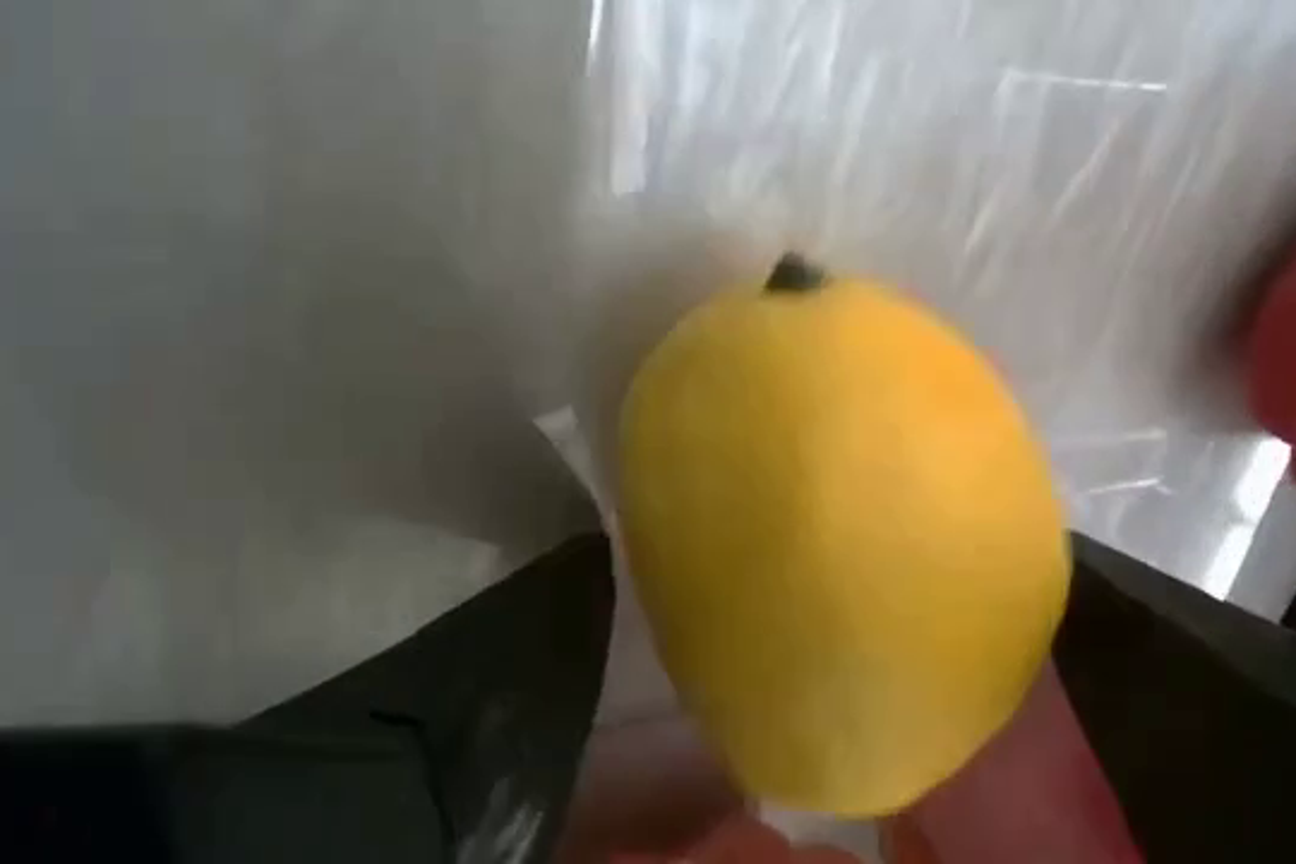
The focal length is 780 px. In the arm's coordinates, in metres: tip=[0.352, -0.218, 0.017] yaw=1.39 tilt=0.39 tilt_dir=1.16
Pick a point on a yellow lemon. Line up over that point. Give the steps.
Yellow lemon: at (843, 529)
Spot straight below the gripper: (826, 570)
Error right in the image ≈ -0.012 m (measured in the arm's xy plane; from this camera angle, the point appears right of the landing spot)
Error up in the image ≈ 0.025 m
Image right, in the arm's axes = (cos(yaw), sin(yaw)) = (cos(1.39), sin(1.39)) = (0.180, 0.984)
Image up, in the arm's axes = (-sin(yaw), cos(yaw)) = (-0.984, 0.180)
Move = error right × image right + error up × image up = -0.012 × (0.180, 0.984) + 0.025 × (-0.984, 0.180) = (-0.027, -0.007) m
Goal = tip + move = (0.352, -0.218) + (-0.027, -0.007) = (0.325, -0.225) m
Distance to move = √((-0.027)² + (-0.007)²) = 0.028 m
Lined up before the move (within 0.02 m)? 0.028 ≥ 0.02, so no
